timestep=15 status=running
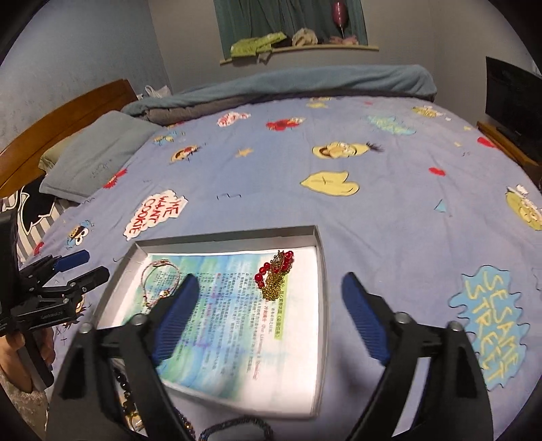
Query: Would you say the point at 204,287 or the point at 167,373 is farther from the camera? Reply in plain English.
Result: The point at 204,287 is farther.
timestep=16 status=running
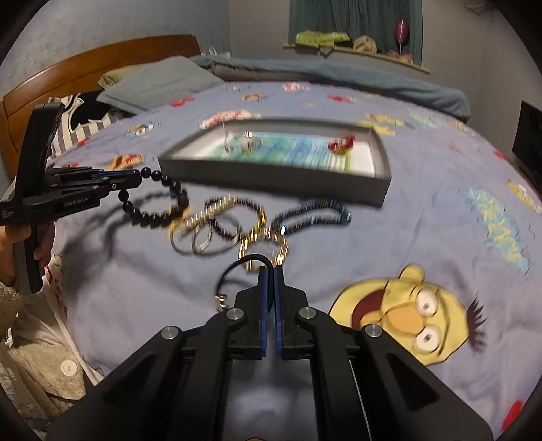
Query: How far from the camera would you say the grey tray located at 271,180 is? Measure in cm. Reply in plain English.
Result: 21.5 cm or so.
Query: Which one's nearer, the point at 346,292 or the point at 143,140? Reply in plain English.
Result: The point at 346,292 is closest.
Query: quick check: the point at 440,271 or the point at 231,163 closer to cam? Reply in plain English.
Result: The point at 440,271 sits closer.
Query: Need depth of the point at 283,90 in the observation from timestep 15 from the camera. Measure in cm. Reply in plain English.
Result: Looks like 87.8 cm.
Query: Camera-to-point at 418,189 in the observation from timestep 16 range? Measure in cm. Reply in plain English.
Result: 21.3 cm from the camera.
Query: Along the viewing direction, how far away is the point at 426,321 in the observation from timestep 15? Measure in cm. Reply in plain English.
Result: The point at 426,321 in the observation from timestep 15 sits about 14.3 cm away.
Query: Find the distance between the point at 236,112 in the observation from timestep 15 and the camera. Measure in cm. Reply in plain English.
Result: The depth is 85.7 cm.
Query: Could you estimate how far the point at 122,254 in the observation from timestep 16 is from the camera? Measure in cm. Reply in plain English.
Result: Looks like 18.0 cm.
